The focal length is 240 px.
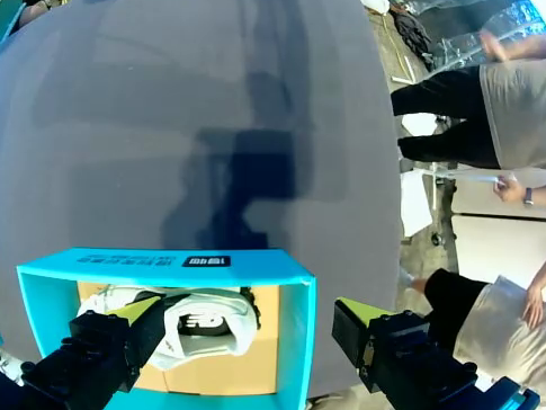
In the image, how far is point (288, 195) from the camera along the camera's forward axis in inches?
14.35

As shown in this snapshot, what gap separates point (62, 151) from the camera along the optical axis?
0.958 feet

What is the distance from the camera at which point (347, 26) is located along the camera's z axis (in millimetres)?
391

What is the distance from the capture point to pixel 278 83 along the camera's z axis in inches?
14.26

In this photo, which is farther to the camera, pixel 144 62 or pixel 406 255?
pixel 406 255

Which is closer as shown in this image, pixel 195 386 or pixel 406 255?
pixel 195 386

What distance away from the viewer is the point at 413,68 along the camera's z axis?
4.382ft

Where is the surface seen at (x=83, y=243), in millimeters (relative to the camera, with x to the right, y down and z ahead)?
(-314, 64, 302)

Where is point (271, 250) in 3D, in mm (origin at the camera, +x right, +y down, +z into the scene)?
(-1, 67, 345)

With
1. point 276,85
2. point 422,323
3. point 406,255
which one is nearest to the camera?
point 422,323

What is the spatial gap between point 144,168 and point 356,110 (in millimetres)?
371

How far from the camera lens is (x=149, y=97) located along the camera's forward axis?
323 mm

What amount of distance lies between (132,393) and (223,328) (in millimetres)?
274

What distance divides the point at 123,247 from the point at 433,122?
1.877 meters

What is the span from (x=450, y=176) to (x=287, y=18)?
141.6cm

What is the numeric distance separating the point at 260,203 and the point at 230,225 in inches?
2.22

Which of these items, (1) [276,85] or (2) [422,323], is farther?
(1) [276,85]

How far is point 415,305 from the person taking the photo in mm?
1295

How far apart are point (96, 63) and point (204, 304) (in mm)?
469

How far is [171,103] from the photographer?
1.085ft

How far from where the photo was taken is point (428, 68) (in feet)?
4.477

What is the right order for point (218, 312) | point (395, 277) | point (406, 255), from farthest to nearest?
point (406, 255) → point (395, 277) → point (218, 312)

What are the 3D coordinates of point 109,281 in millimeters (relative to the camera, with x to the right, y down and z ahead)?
(-160, 75, 187)
